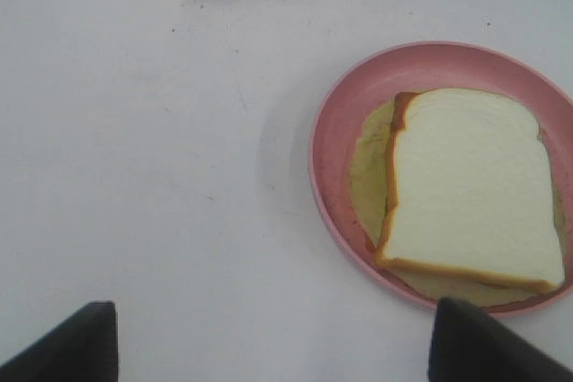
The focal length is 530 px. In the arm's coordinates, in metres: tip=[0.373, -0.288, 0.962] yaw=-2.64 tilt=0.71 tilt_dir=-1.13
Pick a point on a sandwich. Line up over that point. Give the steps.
Sandwich: at (473, 187)
Spot straight below the gripper: (247, 369)
Error right in the image ≈ 0.138 m
Error up in the image ≈ 0.107 m
Image right, in the arm's axes = (cos(yaw), sin(yaw)) = (cos(-2.64), sin(-2.64)) = (-0.877, -0.481)
Image up, in the arm's axes = (-sin(yaw), cos(yaw)) = (0.481, -0.877)
Move = error right · image right + error up · image up = 0.138 · (-0.877, -0.481) + 0.107 · (0.481, -0.877) = (-0.070, -0.160) m
Target = tip + move = (0.373, -0.288) + (-0.070, -0.160) = (0.303, -0.448) m
Distance to move = √((-0.070)² + (-0.160)²) = 0.175 m
Lined up before the move (within 0.02 m)? 0.175 ≥ 0.02, so no
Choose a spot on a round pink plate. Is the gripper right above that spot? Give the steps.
Round pink plate: at (340, 124)
Spot straight below the gripper: (247, 369)
Error right in the image ≈ 0.065 m
Error up in the image ≈ 0.170 m
Image right, in the arm's axes = (cos(yaw), sin(yaw)) = (cos(-2.64), sin(-2.64)) = (-0.877, -0.481)
Image up, in the arm's axes = (-sin(yaw), cos(yaw)) = (0.481, -0.877)
Move = error right · image right + error up · image up = 0.065 · (-0.877, -0.481) + 0.170 · (0.481, -0.877) = (0.025, -0.180) m
Target = tip + move = (0.373, -0.288) + (0.025, -0.180) = (0.398, -0.468) m
Distance to move = √(0.025² + (-0.180)²) = 0.182 m
Lined up (within 0.02 m)? 0.182 ≥ 0.02, so no
